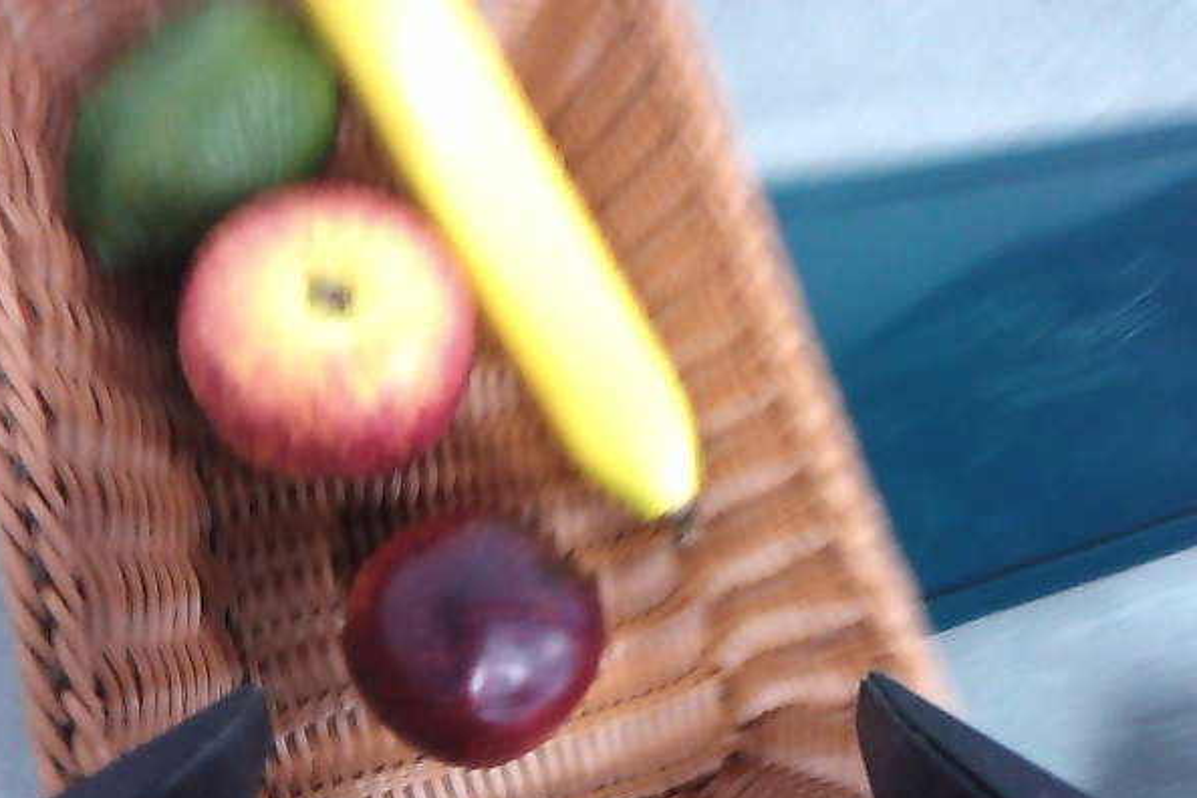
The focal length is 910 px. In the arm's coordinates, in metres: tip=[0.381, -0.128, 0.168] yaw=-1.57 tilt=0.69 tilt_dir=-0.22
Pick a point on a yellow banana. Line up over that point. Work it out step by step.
Yellow banana: pixel (428, 71)
Spot straight below the gripper: (510, 733)
Gap right in the image ~ -0.023 m
Gap up in the image ~ 0.159 m
Image right, in the arm's axes = (cos(yaw), sin(yaw)) = (cos(-1.57), sin(-1.57)) = (0.001, -1.000)
Image up, in the arm's axes = (-sin(yaw), cos(yaw)) = (1.000, 0.001)
Move = gap right * image right + gap up * image up = -0.023 * (0.001, -1.000) + 0.159 * (1.000, 0.001) = (0.159, 0.023) m
New position = tip + move = (0.381, -0.128) + (0.159, 0.023) = (0.540, -0.105) m
Distance to move = sqrt(0.159**2 + 0.023**2) = 0.161 m
Lined up before the move (within 0.02 m)? 0.161 >= 0.02, so no
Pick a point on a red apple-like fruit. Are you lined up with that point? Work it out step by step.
Red apple-like fruit: pixel (325, 303)
Spot straight below the gripper: (510, 733)
Gap right in the image ~ -0.043 m
Gap up in the image ~ 0.089 m
Image right, in the arm's axes = (cos(yaw), sin(yaw)) = (cos(-1.57), sin(-1.57)) = (0.001, -1.000)
Image up, in the arm's axes = (-sin(yaw), cos(yaw)) = (1.000, 0.001)
Move = gap right * image right + gap up * image up = -0.043 * (0.001, -1.000) + 0.089 * (1.000, 0.001) = (0.089, 0.043) m
New position = tip + move = (0.381, -0.128) + (0.089, 0.043) = (0.470, -0.085) m
Distance to move = sqrt(0.089**2 + 0.043**2) = 0.099 m
Lined up (within 0.02 m)? 0.099 >= 0.02, so no
